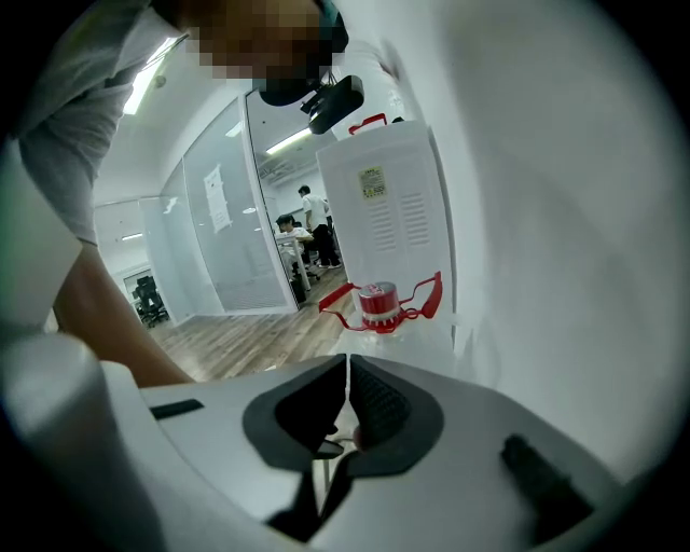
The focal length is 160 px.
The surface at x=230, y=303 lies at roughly 1.82 metres from the camera.
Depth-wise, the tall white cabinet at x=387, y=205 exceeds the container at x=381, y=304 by 0.12 metres.
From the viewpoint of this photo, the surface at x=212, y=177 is 1.31 metres away.
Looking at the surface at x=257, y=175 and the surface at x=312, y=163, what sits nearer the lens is the surface at x=257, y=175.
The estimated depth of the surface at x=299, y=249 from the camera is 2.08 metres.
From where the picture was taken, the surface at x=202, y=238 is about 1.62 metres away.
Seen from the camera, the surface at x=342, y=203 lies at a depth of 0.38 metres.
